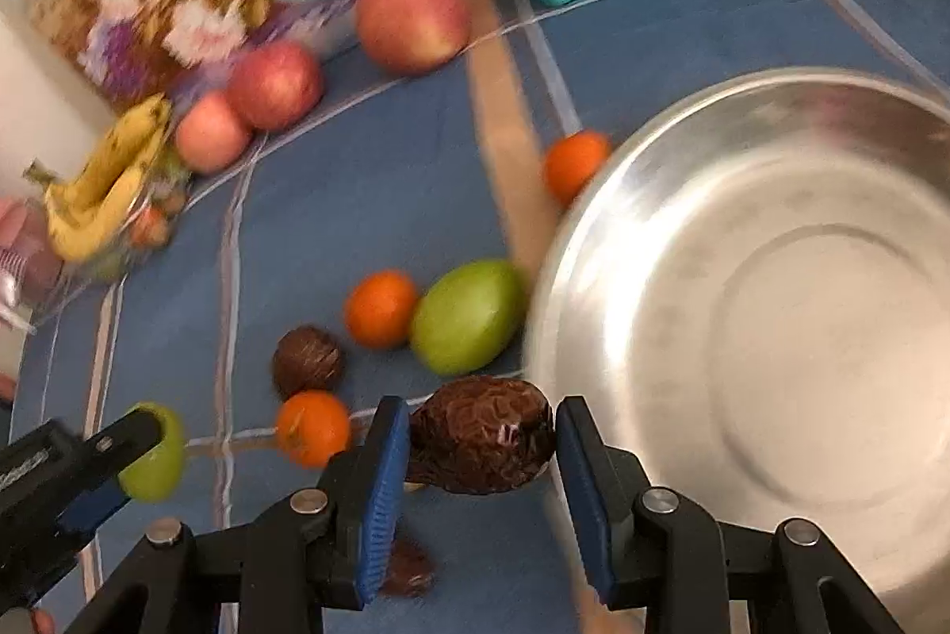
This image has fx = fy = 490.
Q1. If the steel bowl seen at (812, 296) were pushed sideways toward the image's middle, would it go left or right?
A1. left

Q2. To get the steel bowl seen at (812, 296) out of the picture by the longest sideways route, do I slide it left or right?
A2. left

